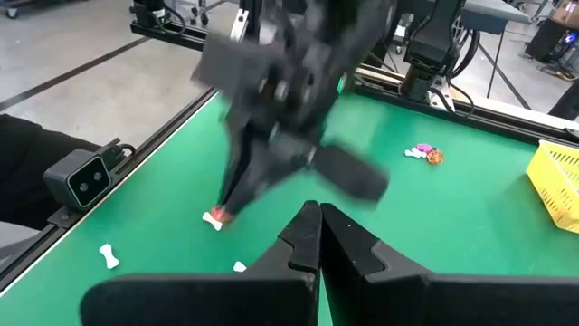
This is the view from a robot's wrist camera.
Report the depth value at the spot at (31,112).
Close to 62 inches.
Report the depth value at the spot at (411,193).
Close to 16 inches.
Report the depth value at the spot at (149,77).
Close to 82 inches.
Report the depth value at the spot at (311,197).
Close to 15 inches.
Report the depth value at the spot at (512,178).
Close to 19 inches.
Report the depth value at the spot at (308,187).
Close to 15 inches.
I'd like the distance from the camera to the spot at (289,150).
I'd say 9 inches.
